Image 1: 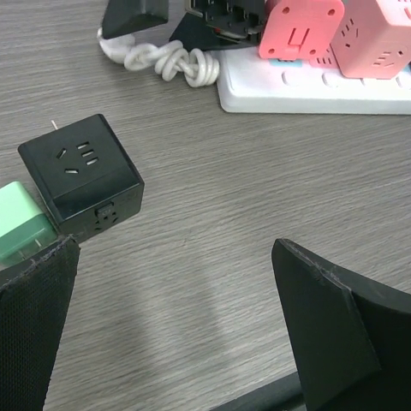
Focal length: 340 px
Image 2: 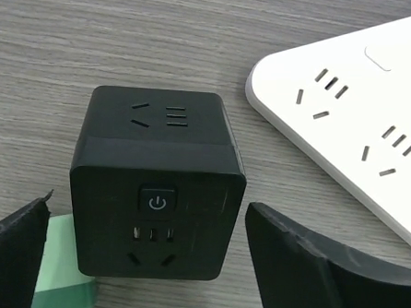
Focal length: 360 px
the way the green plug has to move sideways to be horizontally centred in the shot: right.
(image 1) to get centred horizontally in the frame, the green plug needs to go right.
